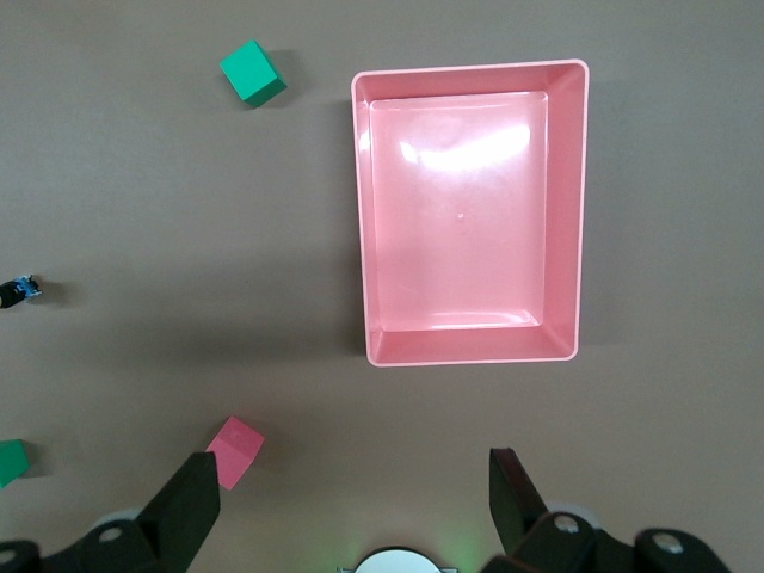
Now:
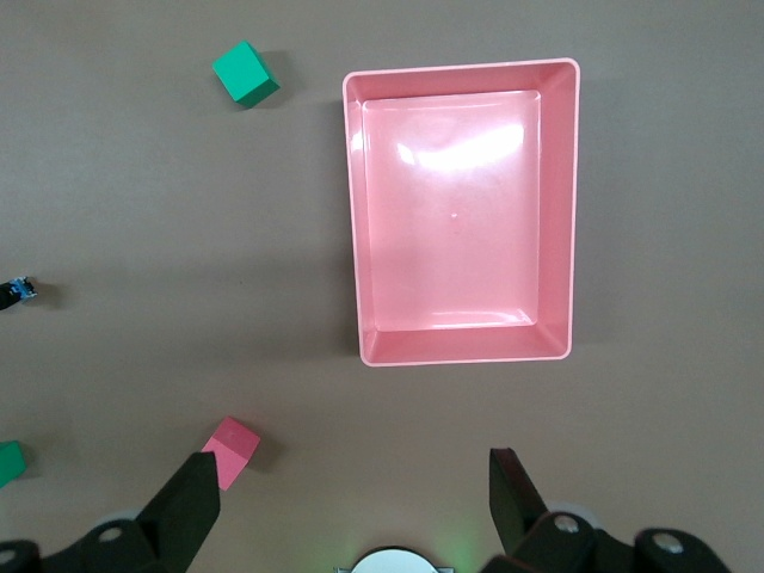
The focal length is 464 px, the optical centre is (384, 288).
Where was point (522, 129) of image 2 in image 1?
[528, 130]
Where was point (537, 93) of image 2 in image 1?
[545, 94]
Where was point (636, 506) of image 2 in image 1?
[640, 507]
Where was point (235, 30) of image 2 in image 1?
[243, 29]
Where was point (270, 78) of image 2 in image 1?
[278, 77]
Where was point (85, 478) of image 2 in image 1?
[88, 477]
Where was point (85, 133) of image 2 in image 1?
[91, 131]
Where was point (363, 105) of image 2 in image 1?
[370, 105]
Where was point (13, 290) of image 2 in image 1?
[18, 288]
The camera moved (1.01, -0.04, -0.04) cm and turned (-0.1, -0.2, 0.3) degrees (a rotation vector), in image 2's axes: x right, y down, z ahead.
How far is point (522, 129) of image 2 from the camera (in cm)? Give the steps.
Same point in image 1: (528, 130)
Lens distortion: small
With the camera's turn undone = (528, 130) rotated by (0.1, 0.2, -0.3) degrees = (529, 128)
Parallax in x = 529 − 522 = 7 px, too small to triangulate
Depth ≈ 56.6 cm
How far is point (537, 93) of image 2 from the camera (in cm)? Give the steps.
Same point in image 1: (545, 94)
Lens distortion: small
With the camera's turn undone = (545, 94) rotated by (0.1, 0.2, -0.3) degrees = (546, 92)
Parallax in x = 546 − 537 = 9 px, too small to triangulate
Depth ≈ 55.5 cm
